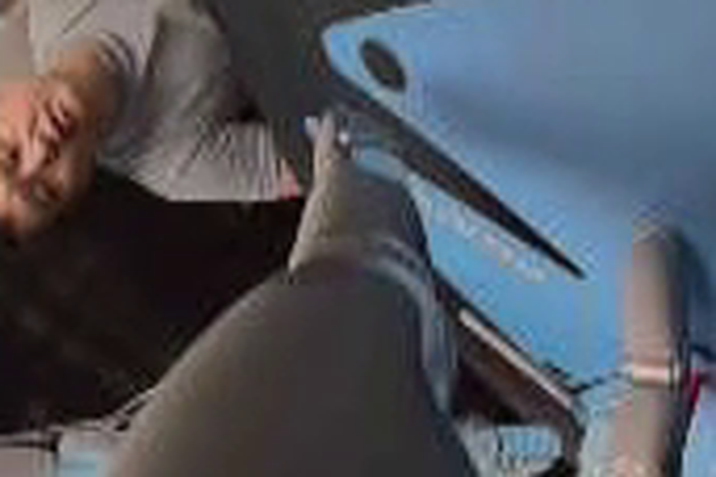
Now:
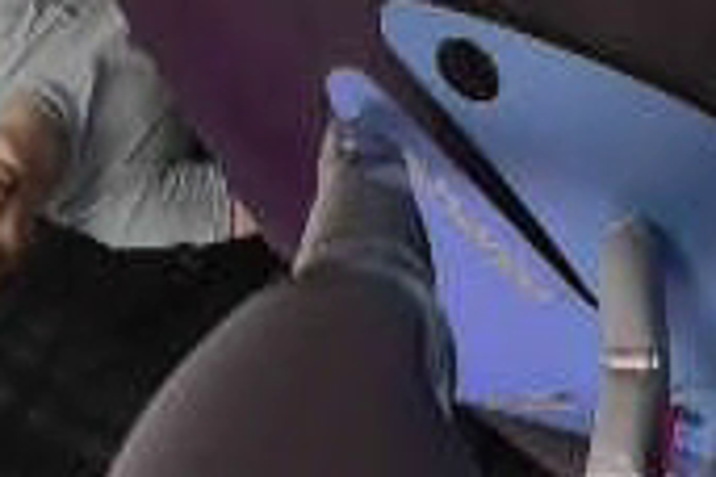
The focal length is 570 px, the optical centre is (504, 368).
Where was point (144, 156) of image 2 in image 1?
[197, 113]
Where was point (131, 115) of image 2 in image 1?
[189, 71]
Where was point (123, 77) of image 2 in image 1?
[183, 35]
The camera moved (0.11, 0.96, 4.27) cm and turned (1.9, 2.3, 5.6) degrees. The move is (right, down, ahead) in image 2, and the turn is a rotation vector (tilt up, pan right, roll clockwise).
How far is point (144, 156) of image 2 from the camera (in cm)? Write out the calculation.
In image 1: (197, 113)
Lens distortion: too large to triangulate
Depth by eye ≈ 75.6 cm
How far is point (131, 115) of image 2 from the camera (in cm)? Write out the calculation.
In image 1: (189, 71)
Lens distortion: too large to triangulate
Depth by eye ≈ 72.4 cm
